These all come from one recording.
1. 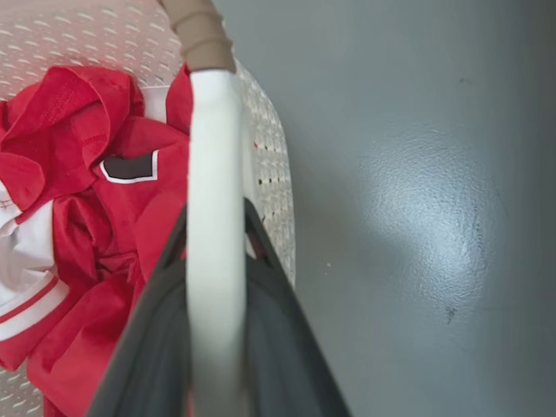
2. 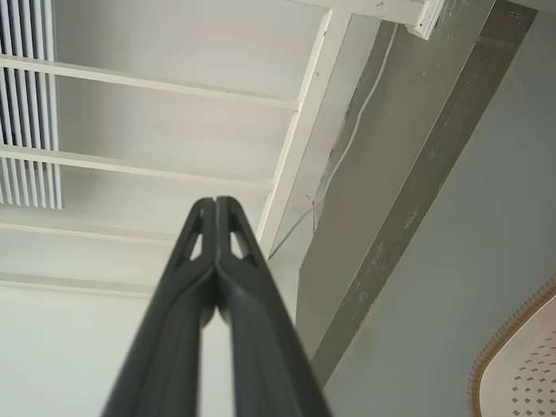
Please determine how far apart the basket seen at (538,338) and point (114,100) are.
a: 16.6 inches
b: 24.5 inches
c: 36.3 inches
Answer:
c
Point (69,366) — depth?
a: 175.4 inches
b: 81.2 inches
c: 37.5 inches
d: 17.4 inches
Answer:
c
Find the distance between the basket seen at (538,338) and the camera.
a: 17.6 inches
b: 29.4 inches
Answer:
a
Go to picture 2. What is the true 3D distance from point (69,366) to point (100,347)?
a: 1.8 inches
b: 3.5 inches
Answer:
b
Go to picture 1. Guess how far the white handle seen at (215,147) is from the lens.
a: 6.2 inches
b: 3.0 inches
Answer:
b
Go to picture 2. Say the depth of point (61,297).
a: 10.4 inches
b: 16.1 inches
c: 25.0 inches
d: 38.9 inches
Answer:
d
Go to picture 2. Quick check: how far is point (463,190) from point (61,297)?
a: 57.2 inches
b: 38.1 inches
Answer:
b
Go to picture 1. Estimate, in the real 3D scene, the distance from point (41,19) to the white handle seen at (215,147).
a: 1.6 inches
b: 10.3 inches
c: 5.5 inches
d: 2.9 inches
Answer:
c
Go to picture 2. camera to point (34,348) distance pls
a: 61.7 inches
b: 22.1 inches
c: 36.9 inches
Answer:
c
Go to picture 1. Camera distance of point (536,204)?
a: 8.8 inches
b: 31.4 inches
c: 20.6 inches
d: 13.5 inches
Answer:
a
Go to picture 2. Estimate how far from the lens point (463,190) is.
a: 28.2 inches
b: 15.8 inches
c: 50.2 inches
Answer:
a
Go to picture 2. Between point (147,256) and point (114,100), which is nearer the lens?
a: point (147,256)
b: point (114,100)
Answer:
b
